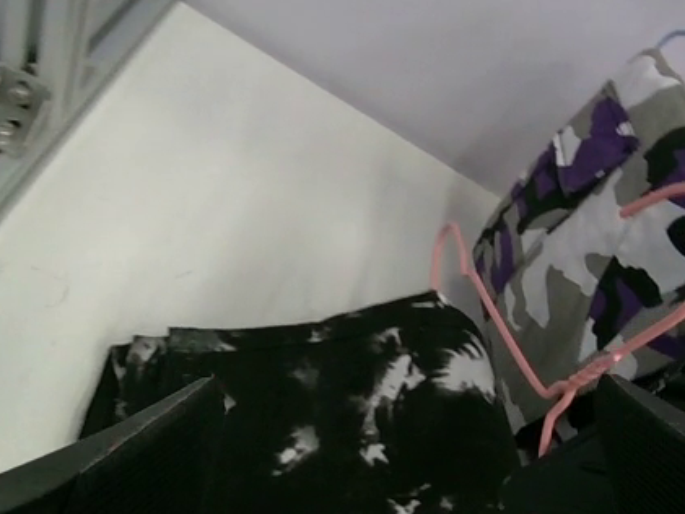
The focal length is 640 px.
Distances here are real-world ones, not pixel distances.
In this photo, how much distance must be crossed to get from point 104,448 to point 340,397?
13.75 inches

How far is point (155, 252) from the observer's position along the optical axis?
517mm

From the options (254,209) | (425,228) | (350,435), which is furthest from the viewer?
(425,228)

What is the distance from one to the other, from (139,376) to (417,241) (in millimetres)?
331

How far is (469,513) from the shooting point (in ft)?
1.19

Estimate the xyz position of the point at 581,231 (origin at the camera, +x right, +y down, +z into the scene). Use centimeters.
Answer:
(18.1, -1.9, 46.8)

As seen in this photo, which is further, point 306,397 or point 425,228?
point 425,228

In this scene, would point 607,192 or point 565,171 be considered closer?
point 607,192

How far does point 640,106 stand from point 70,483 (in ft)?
1.63

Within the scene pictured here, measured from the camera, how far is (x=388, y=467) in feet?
1.31

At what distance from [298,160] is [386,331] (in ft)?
0.84

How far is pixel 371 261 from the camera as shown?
0.62 meters

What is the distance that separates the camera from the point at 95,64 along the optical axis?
0.56 meters

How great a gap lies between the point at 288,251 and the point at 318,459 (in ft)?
0.72

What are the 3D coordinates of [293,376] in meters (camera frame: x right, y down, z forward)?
(-0.034, 0.085, 0.452)

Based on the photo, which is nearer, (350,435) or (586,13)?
(350,435)

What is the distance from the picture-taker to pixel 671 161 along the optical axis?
419 mm

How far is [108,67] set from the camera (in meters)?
0.58

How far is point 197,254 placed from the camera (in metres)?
0.53

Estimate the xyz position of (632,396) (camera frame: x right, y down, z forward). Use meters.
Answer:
(0.058, 0.028, 0.121)

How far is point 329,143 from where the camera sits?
70.4cm

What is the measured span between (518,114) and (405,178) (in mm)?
150

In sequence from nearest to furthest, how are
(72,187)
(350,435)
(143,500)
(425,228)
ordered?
(143,500), (350,435), (72,187), (425,228)
